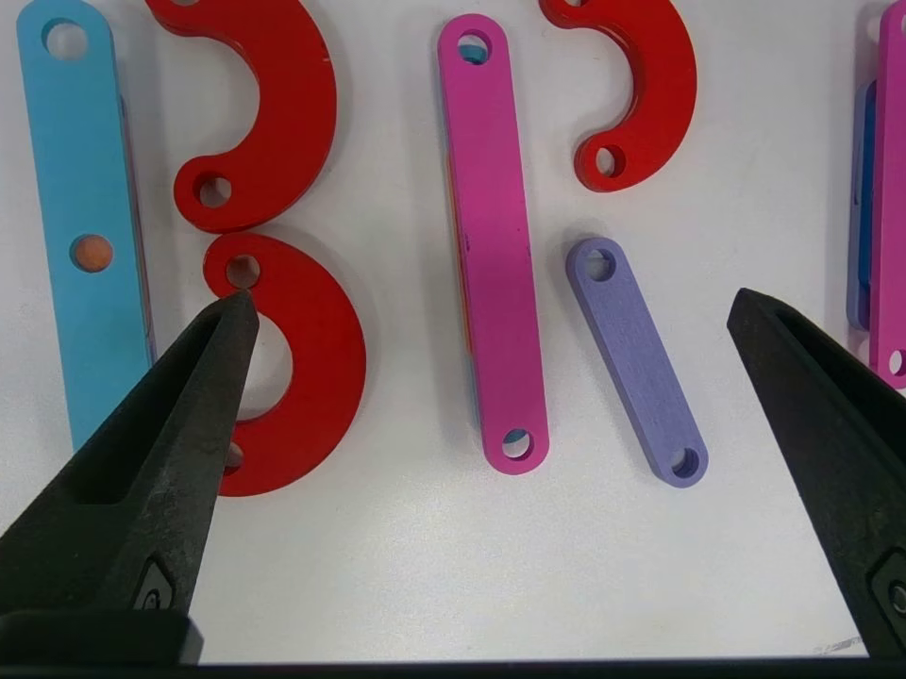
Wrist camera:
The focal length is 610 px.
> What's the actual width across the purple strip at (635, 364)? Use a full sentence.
The estimated width of the purple strip at (635, 364) is 1.9 cm.
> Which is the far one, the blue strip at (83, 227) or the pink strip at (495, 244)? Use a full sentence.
Between the blue strip at (83, 227) and the pink strip at (495, 244), the greater distance from the camera belongs to the pink strip.
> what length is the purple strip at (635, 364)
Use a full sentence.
The true length of the purple strip at (635, 364), not its pixel size, is 8.8 cm.
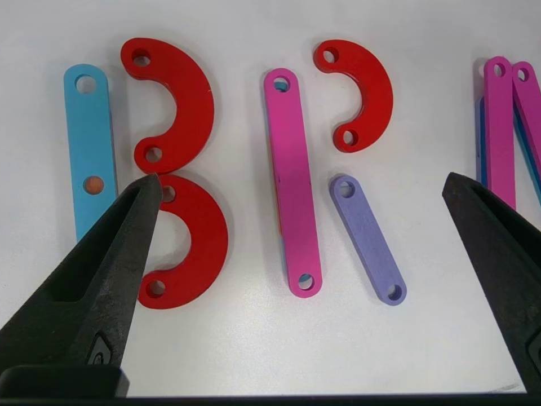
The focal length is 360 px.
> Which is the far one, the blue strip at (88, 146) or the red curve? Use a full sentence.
Between the blue strip at (88, 146) and the red curve, the greater distance from the camera belongs to the red curve.
